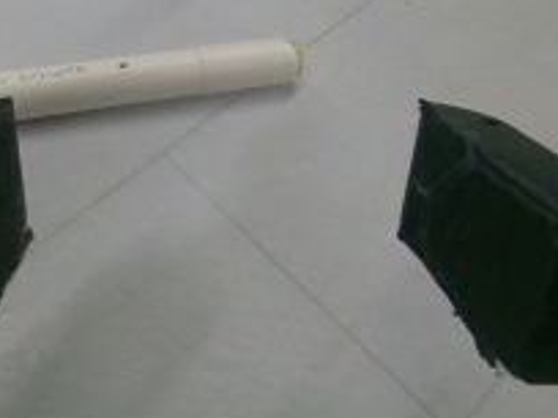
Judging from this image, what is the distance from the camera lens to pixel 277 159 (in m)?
0.16

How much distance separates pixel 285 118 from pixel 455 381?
0.08 metres

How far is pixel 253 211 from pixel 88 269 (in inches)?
1.66

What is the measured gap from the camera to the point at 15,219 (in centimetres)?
10.2

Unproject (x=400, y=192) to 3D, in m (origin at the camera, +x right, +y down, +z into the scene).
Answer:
(0.030, -0.004, 0.159)

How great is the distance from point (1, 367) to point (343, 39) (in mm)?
129

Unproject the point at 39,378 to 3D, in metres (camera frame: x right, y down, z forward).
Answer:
(-0.051, 0.036, 0.120)

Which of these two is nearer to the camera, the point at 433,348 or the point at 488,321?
the point at 488,321

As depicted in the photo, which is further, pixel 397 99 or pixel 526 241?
pixel 397 99

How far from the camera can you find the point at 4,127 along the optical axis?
0.10m

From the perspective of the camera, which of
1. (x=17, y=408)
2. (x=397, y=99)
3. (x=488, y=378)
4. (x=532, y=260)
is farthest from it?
(x=397, y=99)

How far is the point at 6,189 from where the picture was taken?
0.321 ft

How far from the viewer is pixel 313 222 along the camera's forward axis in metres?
0.15

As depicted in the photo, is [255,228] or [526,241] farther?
[255,228]

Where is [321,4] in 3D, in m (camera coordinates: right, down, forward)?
(0.012, -0.063, 0.185)

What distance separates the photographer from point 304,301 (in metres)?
0.14

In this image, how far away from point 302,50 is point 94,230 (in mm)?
73

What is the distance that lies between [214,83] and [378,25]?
0.193 feet

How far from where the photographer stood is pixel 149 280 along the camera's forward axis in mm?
135

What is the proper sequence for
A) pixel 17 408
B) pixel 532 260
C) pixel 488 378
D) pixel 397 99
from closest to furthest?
pixel 532 260, pixel 17 408, pixel 488 378, pixel 397 99

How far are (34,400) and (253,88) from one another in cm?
9.7

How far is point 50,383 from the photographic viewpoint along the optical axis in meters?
0.12

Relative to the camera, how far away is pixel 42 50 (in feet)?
0.52
